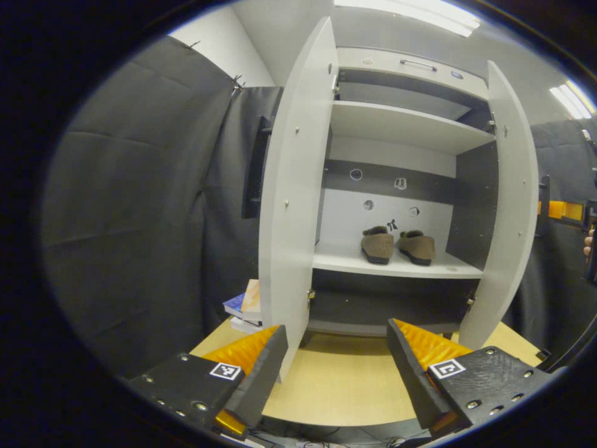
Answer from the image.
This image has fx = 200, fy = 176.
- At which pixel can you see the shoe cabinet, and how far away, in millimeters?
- [395, 124], 468 millimeters
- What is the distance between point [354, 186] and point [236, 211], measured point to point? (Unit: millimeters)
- 701 millimeters
